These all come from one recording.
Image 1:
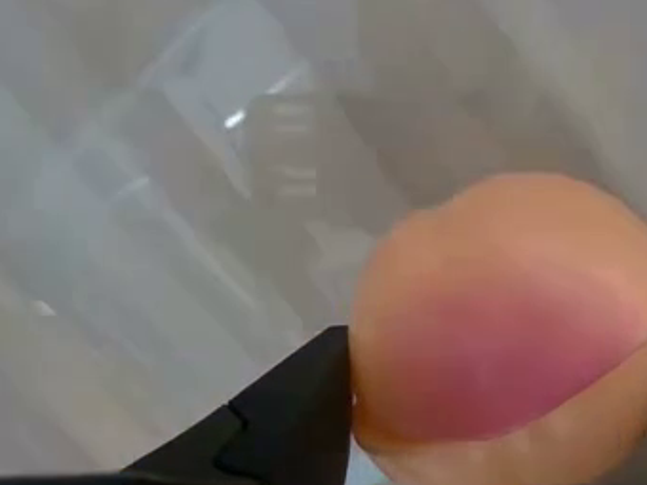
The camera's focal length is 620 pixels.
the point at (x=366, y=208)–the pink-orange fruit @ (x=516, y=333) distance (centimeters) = 7.0
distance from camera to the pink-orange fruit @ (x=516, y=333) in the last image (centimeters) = 8.6
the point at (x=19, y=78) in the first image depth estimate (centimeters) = 15.4
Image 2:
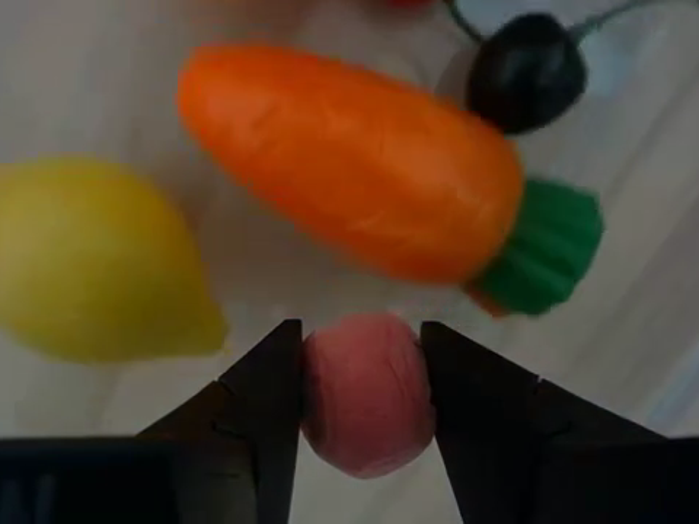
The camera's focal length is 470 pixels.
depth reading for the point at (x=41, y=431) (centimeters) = 12.6
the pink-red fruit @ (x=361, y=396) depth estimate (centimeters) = 8.8
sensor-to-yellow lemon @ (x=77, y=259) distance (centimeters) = 8.0
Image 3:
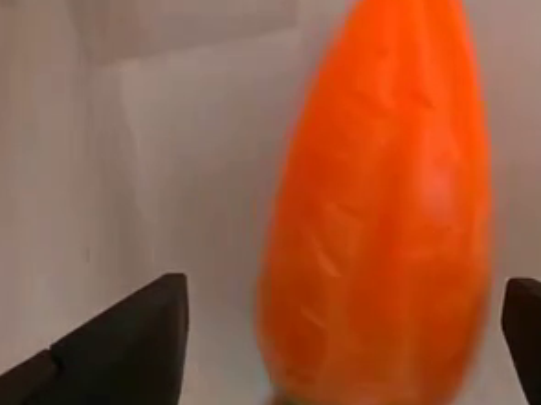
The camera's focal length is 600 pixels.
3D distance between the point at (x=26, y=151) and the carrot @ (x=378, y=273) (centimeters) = 8.9
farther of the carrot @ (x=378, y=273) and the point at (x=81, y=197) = point at (x=81, y=197)
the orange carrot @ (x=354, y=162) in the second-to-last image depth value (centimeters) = 7.8
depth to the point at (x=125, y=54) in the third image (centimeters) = 13.0
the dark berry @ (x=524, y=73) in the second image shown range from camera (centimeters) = 9.4
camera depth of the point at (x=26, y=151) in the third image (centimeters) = 13.7
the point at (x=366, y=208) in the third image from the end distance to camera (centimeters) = 15.1
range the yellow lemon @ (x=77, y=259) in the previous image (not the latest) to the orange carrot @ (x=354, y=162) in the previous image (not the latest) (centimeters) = 5.2
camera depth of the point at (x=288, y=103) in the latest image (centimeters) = 12.5
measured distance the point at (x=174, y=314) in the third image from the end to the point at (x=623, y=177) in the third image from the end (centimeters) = 11.9
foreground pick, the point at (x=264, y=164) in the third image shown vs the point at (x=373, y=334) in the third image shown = point at (x=373, y=334) in the third image shown
